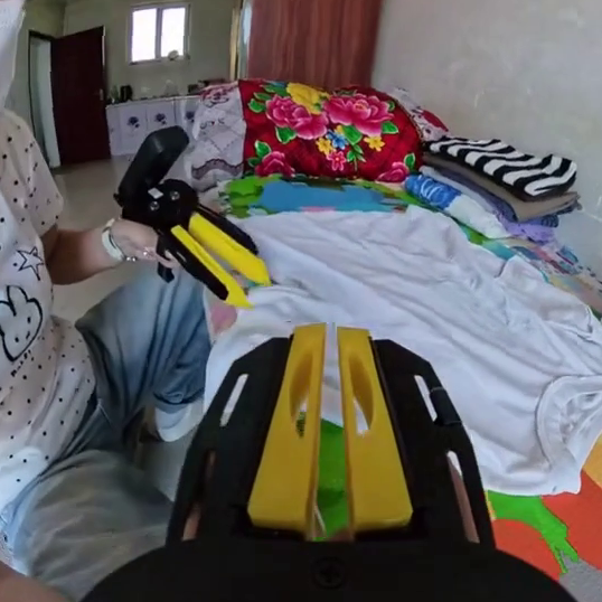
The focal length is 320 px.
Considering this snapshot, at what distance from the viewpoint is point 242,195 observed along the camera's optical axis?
977 millimetres

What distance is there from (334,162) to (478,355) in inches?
38.84

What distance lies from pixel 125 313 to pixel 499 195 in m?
1.111

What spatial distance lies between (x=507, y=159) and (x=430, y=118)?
59.0cm

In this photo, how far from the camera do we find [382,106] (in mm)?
1300

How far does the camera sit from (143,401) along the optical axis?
0.721 metres

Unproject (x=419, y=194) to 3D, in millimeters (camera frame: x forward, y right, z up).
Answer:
(1106, 437, 411)

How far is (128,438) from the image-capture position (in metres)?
0.669

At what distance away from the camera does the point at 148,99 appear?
3.812 meters

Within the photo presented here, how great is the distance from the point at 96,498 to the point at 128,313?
43.5 cm

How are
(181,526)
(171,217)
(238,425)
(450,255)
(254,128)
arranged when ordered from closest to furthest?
(181,526) < (238,425) < (171,217) < (450,255) < (254,128)

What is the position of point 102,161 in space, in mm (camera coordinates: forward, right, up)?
(4119, -3065, 2172)

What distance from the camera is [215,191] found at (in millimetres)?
1038

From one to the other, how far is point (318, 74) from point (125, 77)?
3.900 metres

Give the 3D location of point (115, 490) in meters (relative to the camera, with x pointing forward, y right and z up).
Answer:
(0.416, -0.317, -0.303)

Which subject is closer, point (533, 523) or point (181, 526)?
point (181, 526)

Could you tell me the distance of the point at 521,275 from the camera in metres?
0.606

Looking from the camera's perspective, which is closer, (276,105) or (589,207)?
(589,207)

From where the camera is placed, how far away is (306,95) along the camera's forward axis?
1.298m

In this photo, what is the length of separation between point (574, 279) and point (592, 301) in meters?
0.144

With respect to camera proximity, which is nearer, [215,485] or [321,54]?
[215,485]

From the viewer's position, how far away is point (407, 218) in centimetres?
87.2

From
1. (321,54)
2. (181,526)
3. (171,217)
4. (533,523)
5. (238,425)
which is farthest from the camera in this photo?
(321,54)
